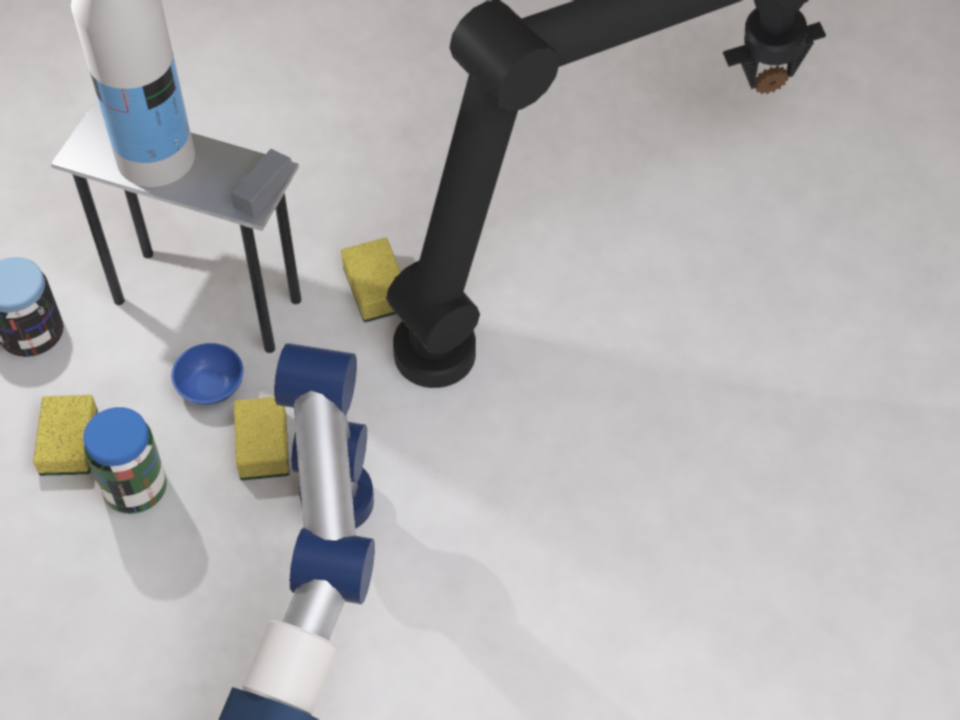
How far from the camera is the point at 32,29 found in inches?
87.97

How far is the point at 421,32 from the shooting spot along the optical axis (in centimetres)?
223.3

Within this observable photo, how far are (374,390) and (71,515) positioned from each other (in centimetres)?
38.2

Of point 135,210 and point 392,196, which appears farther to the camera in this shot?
point 392,196

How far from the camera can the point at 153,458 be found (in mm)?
1744

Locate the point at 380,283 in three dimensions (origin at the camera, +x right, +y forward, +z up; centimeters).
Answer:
(-12.3, 193.6, 9.5)

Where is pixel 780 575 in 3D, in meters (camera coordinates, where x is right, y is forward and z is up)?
(0.337, 1.757, -0.242)

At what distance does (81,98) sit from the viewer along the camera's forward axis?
216.0 cm

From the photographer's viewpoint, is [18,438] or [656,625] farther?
[18,438]

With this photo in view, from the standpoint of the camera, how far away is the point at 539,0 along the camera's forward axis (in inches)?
89.35

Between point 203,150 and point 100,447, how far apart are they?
0.35 metres

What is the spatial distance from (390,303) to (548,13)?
42.1 cm

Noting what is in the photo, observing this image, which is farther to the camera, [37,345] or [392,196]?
[392,196]

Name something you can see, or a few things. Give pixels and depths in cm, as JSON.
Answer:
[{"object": "sponge", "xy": [63, 435], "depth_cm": 182.1}]

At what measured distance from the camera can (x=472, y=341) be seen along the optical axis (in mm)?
1892

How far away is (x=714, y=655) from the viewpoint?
1.70 m

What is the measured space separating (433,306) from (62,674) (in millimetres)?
573

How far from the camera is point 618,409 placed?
1879mm
